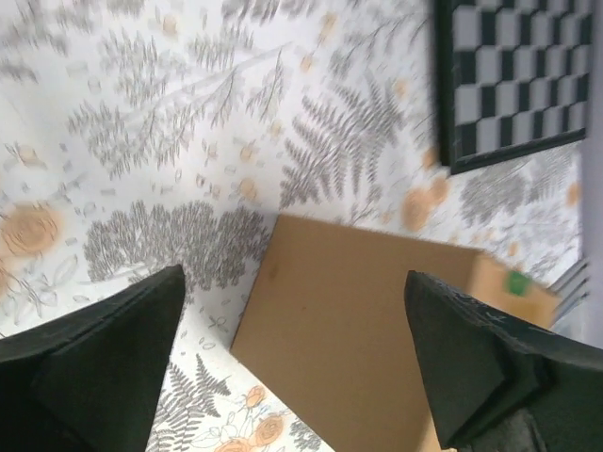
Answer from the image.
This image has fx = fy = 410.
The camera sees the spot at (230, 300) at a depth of 31.3 centimetres.
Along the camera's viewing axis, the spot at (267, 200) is 31.9 centimetres out.
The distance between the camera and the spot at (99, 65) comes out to 24.1 centimetres.
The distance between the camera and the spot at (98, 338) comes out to 8.5 centimetres.
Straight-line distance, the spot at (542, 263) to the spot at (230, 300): 50.3 centimetres.
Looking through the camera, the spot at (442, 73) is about 39.6 centimetres away.
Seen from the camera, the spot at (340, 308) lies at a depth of 23.3 centimetres.
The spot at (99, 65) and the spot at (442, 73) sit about 30.6 centimetres from each other.
